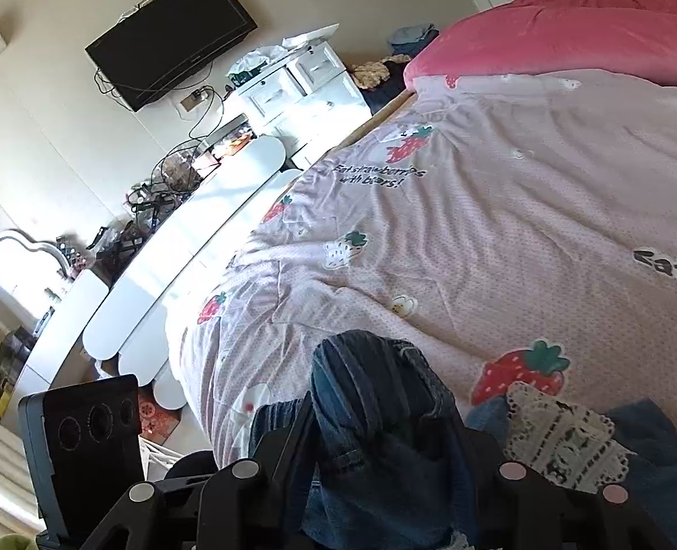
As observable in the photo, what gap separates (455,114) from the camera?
584 mm

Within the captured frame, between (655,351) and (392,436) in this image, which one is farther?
(655,351)

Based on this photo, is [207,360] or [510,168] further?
[207,360]

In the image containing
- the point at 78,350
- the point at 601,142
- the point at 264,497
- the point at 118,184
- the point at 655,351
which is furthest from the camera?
the point at 118,184

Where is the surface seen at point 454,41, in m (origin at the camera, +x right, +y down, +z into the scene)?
(0.272, -0.613, 0.734)

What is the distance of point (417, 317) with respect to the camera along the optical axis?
0.318 meters

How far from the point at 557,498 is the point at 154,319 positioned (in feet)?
4.888

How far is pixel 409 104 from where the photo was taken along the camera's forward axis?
0.857 meters

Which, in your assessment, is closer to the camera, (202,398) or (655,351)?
(655,351)

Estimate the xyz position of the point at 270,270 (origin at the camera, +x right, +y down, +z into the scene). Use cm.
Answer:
(-10.7, -0.7, 54.9)

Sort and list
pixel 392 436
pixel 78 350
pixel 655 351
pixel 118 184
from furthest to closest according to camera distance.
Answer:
pixel 118 184 > pixel 78 350 > pixel 655 351 > pixel 392 436

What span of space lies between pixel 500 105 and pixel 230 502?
62.8cm

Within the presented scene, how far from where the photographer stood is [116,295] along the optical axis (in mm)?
1203

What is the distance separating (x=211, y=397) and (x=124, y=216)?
1.418 meters

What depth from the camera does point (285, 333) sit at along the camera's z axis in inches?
15.81

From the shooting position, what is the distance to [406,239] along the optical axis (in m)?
0.403

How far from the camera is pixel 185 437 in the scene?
128.3 cm

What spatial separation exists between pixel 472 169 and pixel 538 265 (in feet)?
0.675

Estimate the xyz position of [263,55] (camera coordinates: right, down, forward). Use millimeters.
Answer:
(-370, -1016, 1387)

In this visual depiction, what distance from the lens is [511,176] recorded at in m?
0.370

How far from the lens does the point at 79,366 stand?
4.463 feet

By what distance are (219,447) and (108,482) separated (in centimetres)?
23.4

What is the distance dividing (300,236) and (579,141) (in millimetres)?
437
